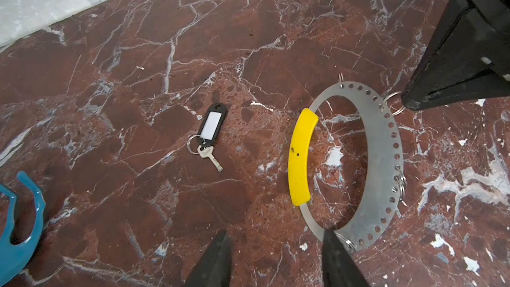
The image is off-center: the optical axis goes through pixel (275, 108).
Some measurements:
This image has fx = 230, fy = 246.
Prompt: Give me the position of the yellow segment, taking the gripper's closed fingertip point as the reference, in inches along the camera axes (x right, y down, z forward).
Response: (0.9, 0.8, 4.5)

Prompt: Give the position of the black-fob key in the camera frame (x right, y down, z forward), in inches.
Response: (-2.6, 0.5, 9.9)

